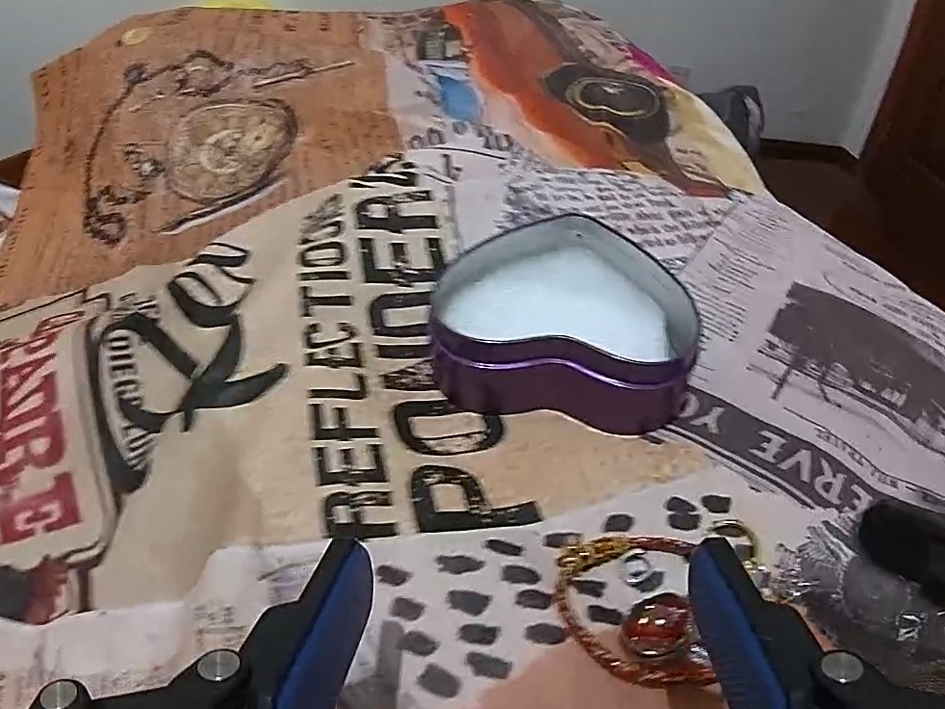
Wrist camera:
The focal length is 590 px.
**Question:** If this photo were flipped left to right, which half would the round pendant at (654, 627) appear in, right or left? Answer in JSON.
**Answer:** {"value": "left"}

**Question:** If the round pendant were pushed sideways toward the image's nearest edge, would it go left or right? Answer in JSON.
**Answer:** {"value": "right"}

